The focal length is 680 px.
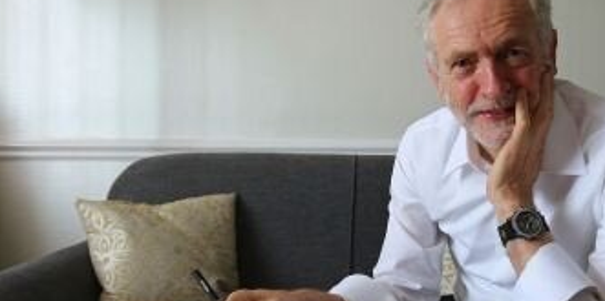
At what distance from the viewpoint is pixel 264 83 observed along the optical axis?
2188mm

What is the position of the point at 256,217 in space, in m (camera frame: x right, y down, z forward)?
(-0.13, 0.19, 1.90)

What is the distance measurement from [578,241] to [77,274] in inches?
45.0

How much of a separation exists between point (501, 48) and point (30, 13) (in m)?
1.69

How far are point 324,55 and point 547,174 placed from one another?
1182mm

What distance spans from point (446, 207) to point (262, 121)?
3.51 feet

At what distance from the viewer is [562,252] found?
0.88 m

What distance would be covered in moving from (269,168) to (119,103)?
61cm

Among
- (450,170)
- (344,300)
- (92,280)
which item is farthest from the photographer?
(92,280)

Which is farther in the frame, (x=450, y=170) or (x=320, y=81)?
(x=320, y=81)

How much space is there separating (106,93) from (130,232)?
0.67 m

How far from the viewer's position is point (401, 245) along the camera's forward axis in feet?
4.03

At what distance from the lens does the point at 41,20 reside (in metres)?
2.24

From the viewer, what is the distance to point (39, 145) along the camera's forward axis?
7.27ft

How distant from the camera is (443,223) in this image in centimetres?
125

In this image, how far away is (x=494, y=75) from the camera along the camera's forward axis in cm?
106

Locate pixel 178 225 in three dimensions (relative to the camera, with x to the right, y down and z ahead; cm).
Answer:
(-32, 20, 177)

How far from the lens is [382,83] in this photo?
2165mm

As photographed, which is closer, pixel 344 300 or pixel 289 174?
pixel 344 300

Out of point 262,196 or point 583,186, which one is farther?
point 262,196

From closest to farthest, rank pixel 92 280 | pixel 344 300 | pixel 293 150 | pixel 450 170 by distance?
pixel 344 300, pixel 450 170, pixel 92 280, pixel 293 150

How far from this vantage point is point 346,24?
7.13 ft

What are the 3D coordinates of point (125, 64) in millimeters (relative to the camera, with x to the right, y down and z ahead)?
(-562, -270, 2226)
